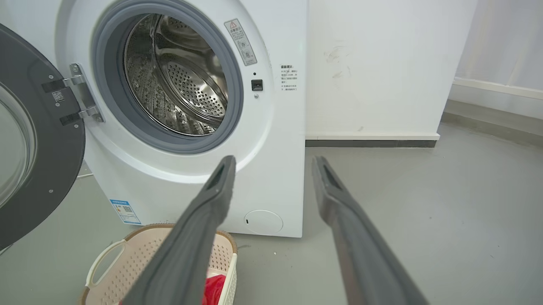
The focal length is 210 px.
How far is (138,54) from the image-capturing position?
69.8 cm

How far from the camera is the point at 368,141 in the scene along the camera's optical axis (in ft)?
3.496

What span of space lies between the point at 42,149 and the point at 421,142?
1.376 m

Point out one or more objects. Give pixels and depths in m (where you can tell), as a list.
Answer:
- white wall (381,63): 0.879 m
- door (29,139)

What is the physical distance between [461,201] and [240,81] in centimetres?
88.1

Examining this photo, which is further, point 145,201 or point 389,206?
point 389,206

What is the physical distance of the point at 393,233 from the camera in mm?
657

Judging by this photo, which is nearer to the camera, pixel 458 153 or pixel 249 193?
pixel 249 193

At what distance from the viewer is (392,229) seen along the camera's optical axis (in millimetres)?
668

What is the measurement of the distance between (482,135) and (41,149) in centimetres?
178.0

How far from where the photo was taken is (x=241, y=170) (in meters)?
0.520

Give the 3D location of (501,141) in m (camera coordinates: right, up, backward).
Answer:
(1.220, 0.052, -1.035)

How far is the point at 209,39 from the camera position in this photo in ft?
1.268

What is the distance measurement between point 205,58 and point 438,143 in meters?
1.196

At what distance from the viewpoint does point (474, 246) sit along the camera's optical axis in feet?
1.923

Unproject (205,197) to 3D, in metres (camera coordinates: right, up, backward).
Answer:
(-0.026, -0.019, -0.086)

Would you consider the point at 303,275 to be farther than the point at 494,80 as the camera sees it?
No

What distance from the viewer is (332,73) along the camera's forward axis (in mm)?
925
